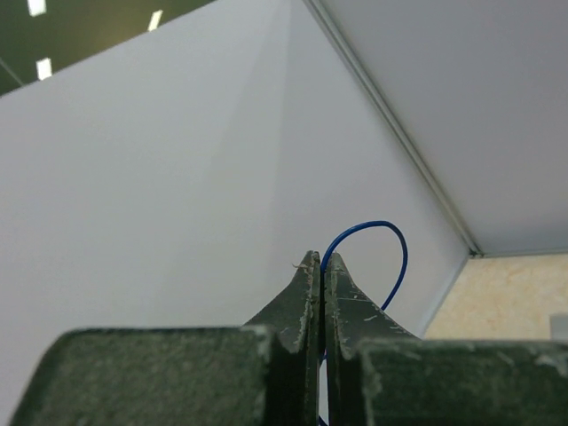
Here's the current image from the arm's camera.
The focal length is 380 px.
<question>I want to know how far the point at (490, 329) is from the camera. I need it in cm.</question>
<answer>82.1 centimetres</answer>
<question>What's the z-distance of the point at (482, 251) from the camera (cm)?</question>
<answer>111.1 centimetres</answer>
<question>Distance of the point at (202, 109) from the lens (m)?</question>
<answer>0.799 metres</answer>
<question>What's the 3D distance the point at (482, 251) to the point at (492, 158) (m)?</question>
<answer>0.337 metres</answer>
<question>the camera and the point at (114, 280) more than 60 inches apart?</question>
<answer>No</answer>
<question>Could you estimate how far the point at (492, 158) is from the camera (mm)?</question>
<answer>907 millimetres</answer>
